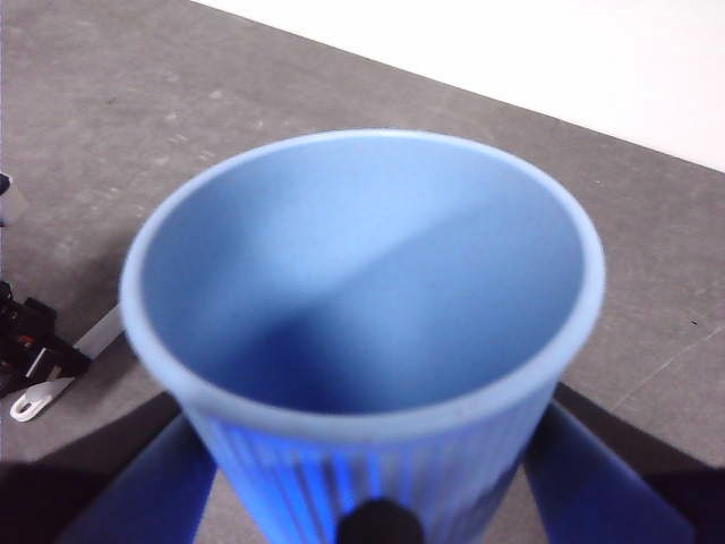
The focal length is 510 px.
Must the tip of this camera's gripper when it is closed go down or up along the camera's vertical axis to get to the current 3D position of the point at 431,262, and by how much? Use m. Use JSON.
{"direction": "up", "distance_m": 0.028}

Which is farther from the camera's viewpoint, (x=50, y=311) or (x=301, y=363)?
(x=50, y=311)

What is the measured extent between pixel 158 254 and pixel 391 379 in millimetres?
79

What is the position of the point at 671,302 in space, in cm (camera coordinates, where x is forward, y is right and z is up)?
(52.2, 30.5, -3.2)

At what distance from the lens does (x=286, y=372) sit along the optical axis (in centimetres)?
13.3

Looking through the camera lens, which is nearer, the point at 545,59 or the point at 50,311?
the point at 50,311

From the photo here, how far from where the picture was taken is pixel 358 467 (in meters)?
0.063

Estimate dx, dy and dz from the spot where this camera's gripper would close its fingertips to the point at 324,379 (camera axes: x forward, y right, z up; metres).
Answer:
(0.009, -0.013, -0.005)

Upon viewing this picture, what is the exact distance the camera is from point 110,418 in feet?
1.236

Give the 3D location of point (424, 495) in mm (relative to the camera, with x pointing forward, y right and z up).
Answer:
(72, 7, -31)

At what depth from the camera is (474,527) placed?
90mm

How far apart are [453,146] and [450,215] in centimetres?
1.6

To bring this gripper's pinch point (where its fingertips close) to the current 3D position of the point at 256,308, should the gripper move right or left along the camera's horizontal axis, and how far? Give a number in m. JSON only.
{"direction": "left", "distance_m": 0.027}

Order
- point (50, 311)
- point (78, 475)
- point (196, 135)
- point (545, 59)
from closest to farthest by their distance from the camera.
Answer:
point (78, 475) → point (50, 311) → point (196, 135) → point (545, 59)

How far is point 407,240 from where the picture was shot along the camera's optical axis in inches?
4.82

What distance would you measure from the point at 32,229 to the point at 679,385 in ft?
1.978

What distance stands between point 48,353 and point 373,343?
0.964 feet

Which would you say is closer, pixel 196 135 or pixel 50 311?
pixel 50 311

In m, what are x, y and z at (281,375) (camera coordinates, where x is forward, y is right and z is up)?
(0.132, -0.023, -0.027)

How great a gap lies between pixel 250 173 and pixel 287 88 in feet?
2.033

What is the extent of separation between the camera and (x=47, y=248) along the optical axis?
0.462 meters

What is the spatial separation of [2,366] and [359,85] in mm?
544

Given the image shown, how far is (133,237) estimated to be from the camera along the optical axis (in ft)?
1.585

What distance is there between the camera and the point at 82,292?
0.438 metres

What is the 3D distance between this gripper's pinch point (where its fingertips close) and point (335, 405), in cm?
2.1

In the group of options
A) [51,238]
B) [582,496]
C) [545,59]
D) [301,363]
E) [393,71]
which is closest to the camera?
[582,496]

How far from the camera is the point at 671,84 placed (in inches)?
24.57
